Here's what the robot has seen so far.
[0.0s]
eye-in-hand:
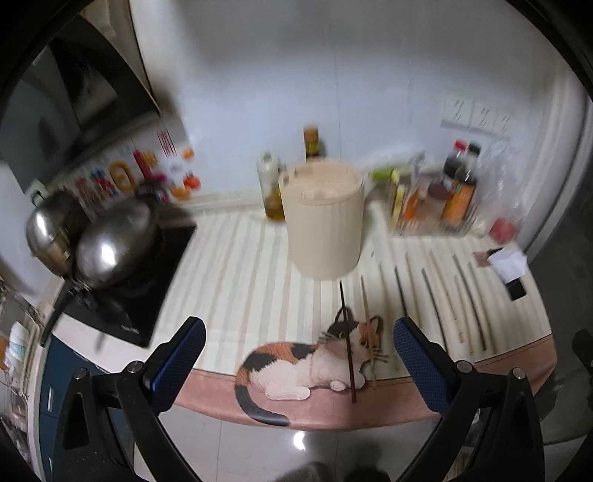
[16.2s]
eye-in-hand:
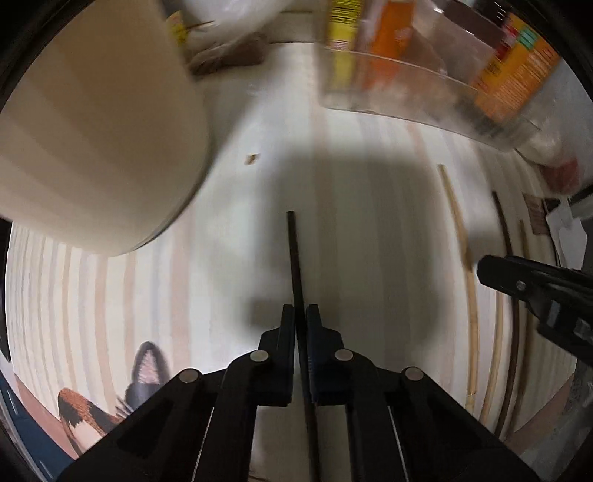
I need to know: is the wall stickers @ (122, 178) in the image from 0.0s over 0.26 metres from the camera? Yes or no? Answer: Yes.
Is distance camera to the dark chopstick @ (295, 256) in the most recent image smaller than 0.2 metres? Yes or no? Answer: Yes.
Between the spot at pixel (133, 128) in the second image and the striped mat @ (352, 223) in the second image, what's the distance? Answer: roughly 0.136 metres
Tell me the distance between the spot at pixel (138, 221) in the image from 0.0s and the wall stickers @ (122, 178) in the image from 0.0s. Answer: Estimated: 0.273 metres.
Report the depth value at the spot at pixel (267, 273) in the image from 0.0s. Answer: 0.495 metres or so.
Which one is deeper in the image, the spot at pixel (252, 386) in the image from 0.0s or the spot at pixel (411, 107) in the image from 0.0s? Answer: I'd go with the spot at pixel (411, 107) in the image from 0.0s.
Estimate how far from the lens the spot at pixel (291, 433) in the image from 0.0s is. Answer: Approximately 0.809 metres.
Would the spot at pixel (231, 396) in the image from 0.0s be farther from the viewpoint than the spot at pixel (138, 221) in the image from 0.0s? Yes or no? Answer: No.
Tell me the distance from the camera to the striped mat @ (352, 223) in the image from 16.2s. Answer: The camera is 0.138 metres from the striped mat @ (352, 223) in the image from 16.2s.
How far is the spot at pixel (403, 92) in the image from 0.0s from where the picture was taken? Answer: The spot at pixel (403, 92) in the image from 0.0s sits about 0.374 metres away.
